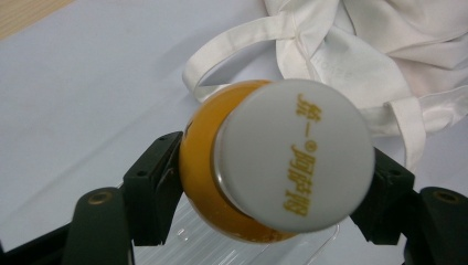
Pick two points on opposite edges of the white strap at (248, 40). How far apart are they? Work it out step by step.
Real span: about 13.2 cm
Opposite edges: (187, 84), (285, 15)
Apparent span = sqrt((285 - 187)^2 + (84 - 15)^2) = 120 px
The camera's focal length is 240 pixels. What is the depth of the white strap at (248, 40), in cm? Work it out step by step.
Depth = focal length * real span / apparent span = 240 * 13.2 / 120 = 26.4 cm
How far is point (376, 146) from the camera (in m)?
0.32
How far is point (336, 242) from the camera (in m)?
0.30
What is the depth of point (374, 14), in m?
0.29
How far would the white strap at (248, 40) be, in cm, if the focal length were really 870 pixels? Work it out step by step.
Depth = focal length * real span / apparent span = 870 * 13.2 / 120 = 95.7 cm
